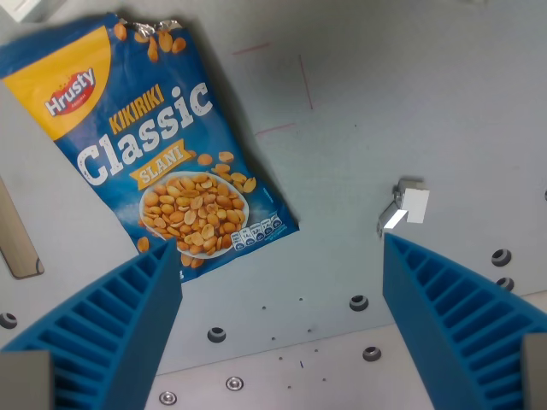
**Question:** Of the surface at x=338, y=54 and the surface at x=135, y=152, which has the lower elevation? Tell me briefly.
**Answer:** The one that's lower is the surface at x=338, y=54.

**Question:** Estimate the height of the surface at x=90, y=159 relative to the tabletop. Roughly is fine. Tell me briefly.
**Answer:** Measured up from the tabletop, the surface at x=90, y=159 is at 4 centimetres.

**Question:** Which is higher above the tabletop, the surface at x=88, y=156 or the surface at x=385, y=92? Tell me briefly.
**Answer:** The one that's higher is the surface at x=88, y=156.

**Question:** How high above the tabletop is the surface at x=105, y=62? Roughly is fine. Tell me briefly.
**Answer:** The surface at x=105, y=62 is 4 centimetres above the tabletop.

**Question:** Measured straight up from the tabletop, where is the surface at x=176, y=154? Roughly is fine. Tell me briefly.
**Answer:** The surface at x=176, y=154 is 4 centimetres above the tabletop.

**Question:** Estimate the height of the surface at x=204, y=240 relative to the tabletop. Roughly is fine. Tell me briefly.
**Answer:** Relative to the tabletop, the height of the surface at x=204, y=240 is 2 centimetres.

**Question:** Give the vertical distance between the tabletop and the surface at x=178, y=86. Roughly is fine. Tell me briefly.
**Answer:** The surface at x=178, y=86 is 4 centimetres above the tabletop.

